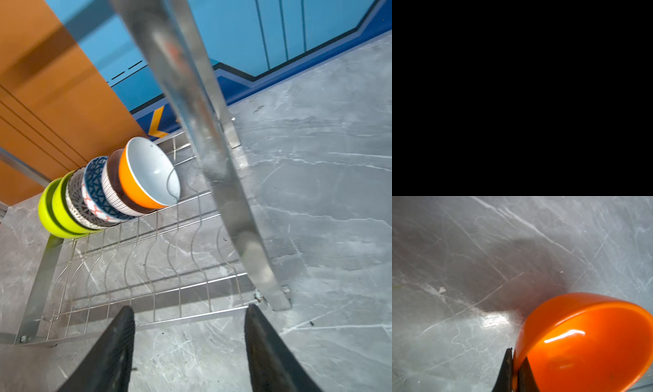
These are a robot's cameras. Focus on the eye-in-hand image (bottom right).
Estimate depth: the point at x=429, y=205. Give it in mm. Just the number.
93

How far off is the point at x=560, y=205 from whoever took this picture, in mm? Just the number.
113

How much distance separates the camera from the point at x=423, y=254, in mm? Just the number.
102

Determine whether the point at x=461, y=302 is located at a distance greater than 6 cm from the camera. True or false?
true

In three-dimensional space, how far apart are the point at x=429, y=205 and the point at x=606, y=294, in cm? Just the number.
21.8

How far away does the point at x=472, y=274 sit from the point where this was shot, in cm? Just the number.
11.5

